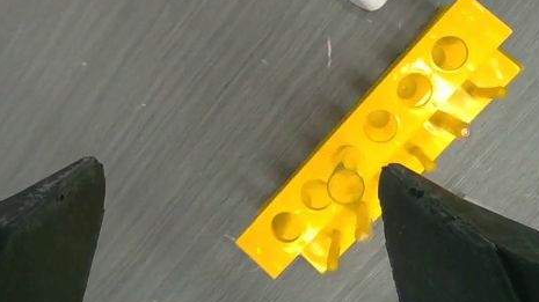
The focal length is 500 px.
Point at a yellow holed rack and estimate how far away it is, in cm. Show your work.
Location: (451, 74)
Edge pixels: (269, 273), (502, 22)
Span in the image = √((502 - 269)² + (273 - 22)²) = 342 px
True span ≈ 22.6 cm
Distance from the camera = focal length · true span / span in the image = 500 · 22.6 / 342 = 33.0 cm
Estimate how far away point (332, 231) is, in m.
0.37
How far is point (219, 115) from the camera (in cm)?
44.8
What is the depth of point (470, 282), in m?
0.09
